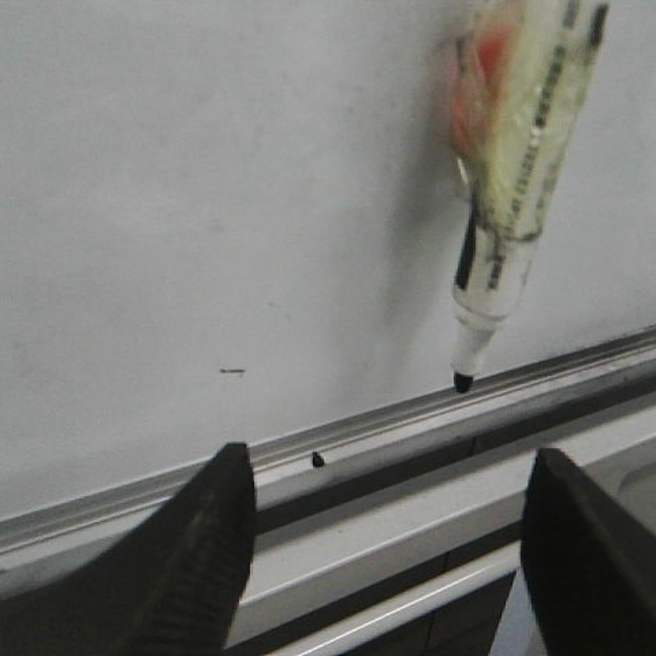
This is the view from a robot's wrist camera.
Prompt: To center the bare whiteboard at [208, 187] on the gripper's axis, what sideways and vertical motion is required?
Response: left: 33 mm / up: 48 mm

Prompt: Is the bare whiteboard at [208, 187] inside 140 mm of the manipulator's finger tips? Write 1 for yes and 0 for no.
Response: 1

